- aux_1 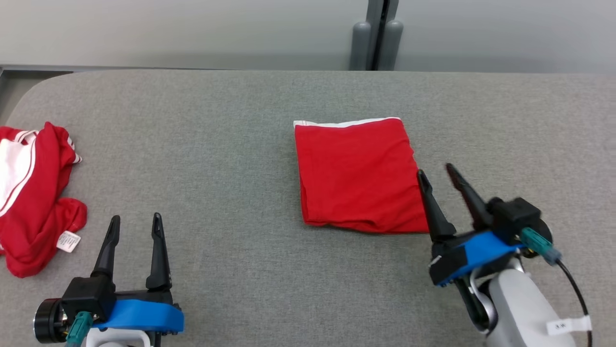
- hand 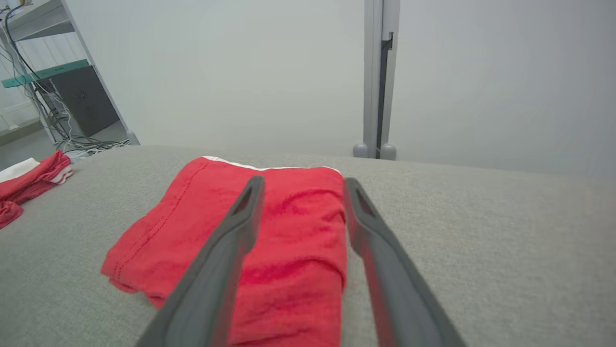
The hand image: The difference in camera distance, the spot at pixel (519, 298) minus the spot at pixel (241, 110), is -56cm.
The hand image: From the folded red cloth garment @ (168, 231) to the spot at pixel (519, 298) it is 26cm.
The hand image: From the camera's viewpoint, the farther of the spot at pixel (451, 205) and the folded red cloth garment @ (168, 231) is the spot at pixel (451, 205).
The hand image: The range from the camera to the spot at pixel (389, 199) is 25cm.
